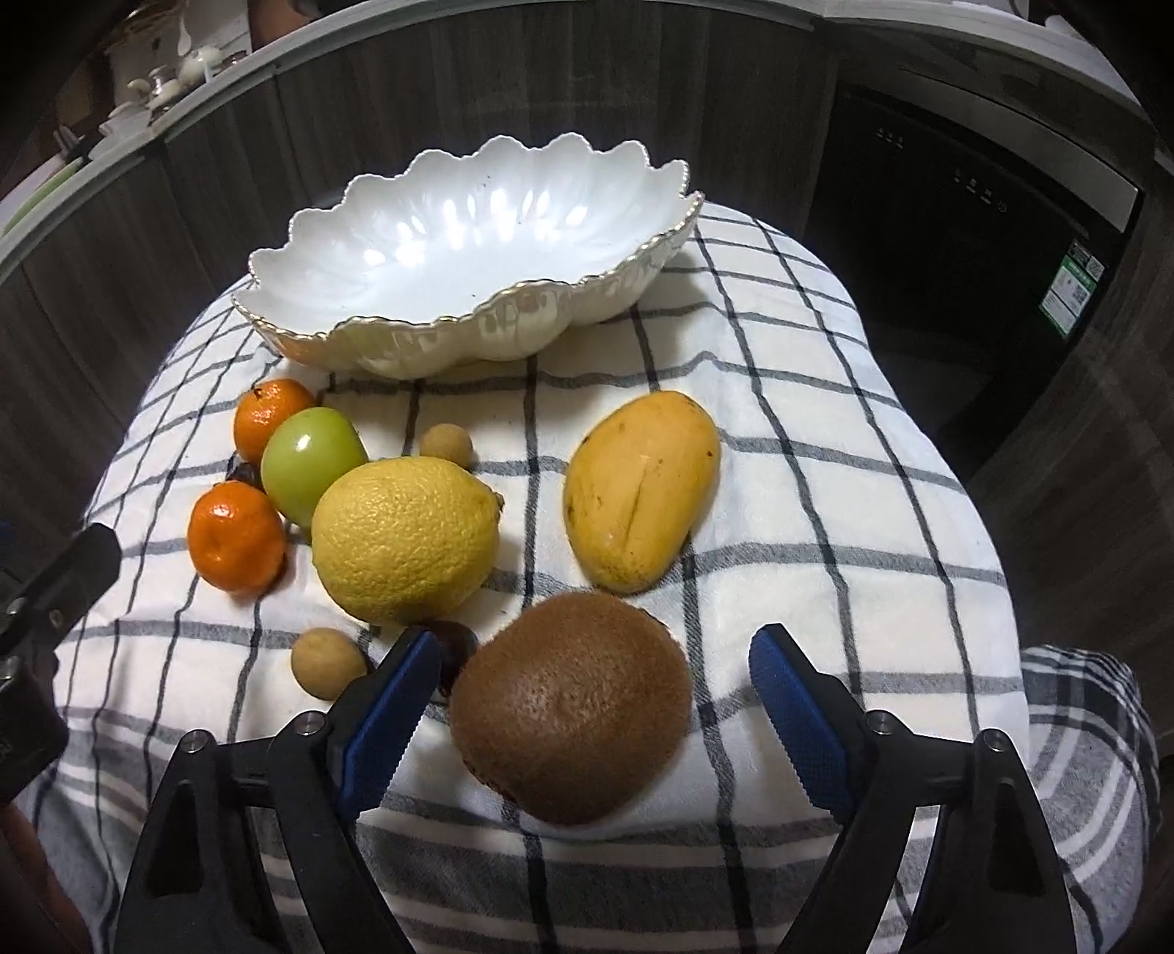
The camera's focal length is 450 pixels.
Query: Report the vector from the camera to the kiwi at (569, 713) as three numbers in millimetres, with axes x right, y down, z forward.
Result: (-5, 45, 91)
Query: camera frame is x right, y down, z forward. where is the mango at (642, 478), in millimetres?
Result: (16, -9, 146)
Query: Camera-frame coordinates of the lemon (x right, y down, z forward), in millimetres?
Result: (-54, 7, 122)
